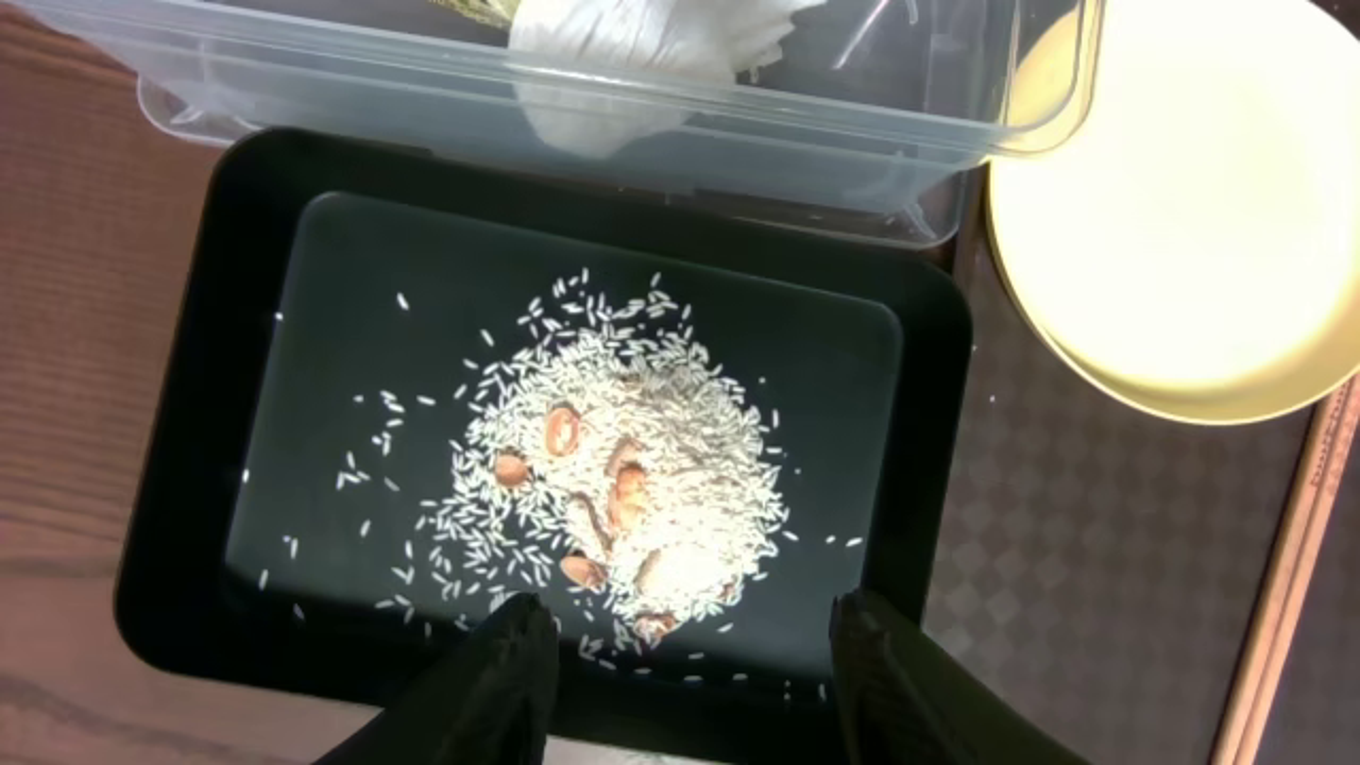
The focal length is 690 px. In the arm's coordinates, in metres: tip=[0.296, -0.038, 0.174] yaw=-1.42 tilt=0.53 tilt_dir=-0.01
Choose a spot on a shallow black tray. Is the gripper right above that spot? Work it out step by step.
Shallow black tray: at (205, 627)
Spot straight below the gripper: (641, 498)
Gap right in the picture ≈ -0.159 m
Gap up in the picture ≈ -0.047 m
Picture right, in the arm's axes = (cos(yaw), sin(yaw)) = (cos(-1.42), sin(-1.42)) = (0.150, -0.989)
Picture up, in the arm's axes = (-sin(yaw), cos(yaw)) = (0.989, 0.150)
Move = gap right × picture right + gap up × picture up = -0.159 × (0.150, -0.989) + (-0.047) × (0.989, 0.150) = (-0.070, 0.150) m
Goal = tip + move = (0.296, -0.038) + (-0.070, 0.150) = (0.226, 0.112) m
Distance to move = √((-0.070)² + 0.150²) = 0.166 m
Lined up (within 0.02 m)? 0.166 ≥ 0.02, so no
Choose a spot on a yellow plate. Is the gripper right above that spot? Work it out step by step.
Yellow plate: at (1178, 224)
Spot straight below the gripper: (641, 498)
Gap right in the picture ≈ 0.226 m
Gap up in the picture ≈ 0.116 m
Picture right, in the arm's axes = (cos(yaw), sin(yaw)) = (cos(-1.42), sin(-1.42)) = (0.150, -0.989)
Picture up, in the arm's axes = (-sin(yaw), cos(yaw)) = (0.989, 0.150)
Move = gap right × picture right + gap up × picture up = 0.226 × (0.150, -0.989) + 0.116 × (0.989, 0.150) = (0.149, -0.206) m
Goal = tip + move = (0.296, -0.038) + (0.149, -0.206) = (0.445, -0.244) m
Distance to move = √(0.149² + (-0.206)²) = 0.254 m
Lined up (within 0.02 m)? 0.254 ≥ 0.02, so no
